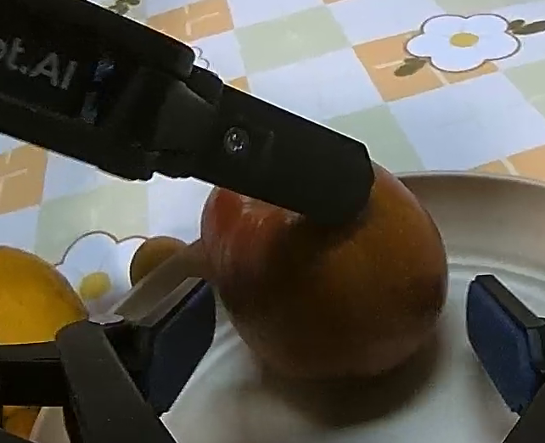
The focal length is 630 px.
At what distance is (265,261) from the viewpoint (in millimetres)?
134

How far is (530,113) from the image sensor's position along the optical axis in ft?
0.786

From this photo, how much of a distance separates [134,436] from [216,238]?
0.081 metres

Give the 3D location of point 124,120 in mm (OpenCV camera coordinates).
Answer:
(-19, -13, 80)

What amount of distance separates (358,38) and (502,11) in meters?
0.077

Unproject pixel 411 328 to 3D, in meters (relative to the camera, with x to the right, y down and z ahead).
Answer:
(0.030, 0.024, 0.136)

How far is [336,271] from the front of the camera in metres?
0.129

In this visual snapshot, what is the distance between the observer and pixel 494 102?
250 millimetres

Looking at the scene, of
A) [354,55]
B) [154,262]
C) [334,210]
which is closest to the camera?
[334,210]

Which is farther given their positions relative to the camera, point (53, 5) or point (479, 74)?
point (479, 74)

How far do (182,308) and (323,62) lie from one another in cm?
21.0

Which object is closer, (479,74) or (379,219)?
(379,219)

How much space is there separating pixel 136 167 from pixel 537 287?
130 mm

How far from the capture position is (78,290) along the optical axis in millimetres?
238

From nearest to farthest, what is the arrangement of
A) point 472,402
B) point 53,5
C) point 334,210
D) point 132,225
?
point 53,5
point 334,210
point 472,402
point 132,225

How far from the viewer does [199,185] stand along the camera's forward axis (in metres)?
0.262

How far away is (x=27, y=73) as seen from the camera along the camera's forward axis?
72 millimetres

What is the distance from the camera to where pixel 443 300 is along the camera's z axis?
0.461 feet

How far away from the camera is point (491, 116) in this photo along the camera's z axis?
244 mm

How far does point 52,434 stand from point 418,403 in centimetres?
9.7

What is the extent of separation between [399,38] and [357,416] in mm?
202

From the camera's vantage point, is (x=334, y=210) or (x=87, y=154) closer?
(x=87, y=154)

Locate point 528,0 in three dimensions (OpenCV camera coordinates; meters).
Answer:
(0.135, -0.116, 0.301)
